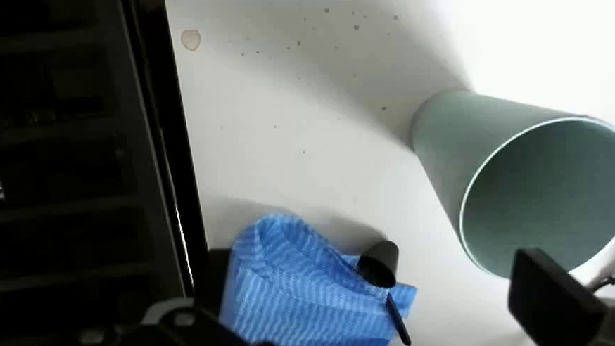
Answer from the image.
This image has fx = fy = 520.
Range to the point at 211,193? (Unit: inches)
It's 14.7 in away.
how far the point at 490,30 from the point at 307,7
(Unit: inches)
Approximately 4.8 in.
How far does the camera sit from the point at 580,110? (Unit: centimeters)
38.4 cm from the camera.
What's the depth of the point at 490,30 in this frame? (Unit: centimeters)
About 35.4 cm.
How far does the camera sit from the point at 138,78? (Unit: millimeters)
It's 307 mm away.
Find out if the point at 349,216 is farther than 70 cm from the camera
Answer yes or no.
No.
